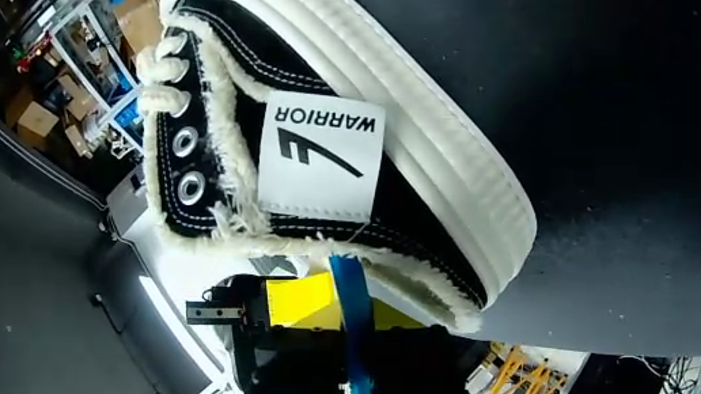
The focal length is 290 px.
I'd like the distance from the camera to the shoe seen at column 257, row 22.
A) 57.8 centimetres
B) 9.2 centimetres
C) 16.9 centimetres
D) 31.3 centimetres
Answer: B)
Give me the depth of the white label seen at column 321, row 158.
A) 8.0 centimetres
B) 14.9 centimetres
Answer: A)
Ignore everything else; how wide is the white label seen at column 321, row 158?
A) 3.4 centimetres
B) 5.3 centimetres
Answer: A)
